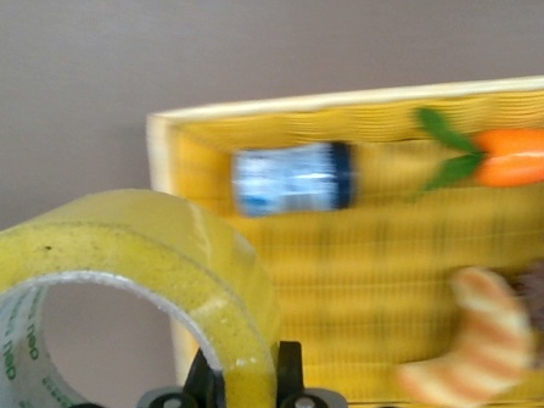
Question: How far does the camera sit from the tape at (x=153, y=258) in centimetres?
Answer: 13.2 centimetres

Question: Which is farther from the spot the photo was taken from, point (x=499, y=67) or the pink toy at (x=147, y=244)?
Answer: not in view

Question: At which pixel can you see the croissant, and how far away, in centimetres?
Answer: (x=484, y=342), 34.2 centimetres

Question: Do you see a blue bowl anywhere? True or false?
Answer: false

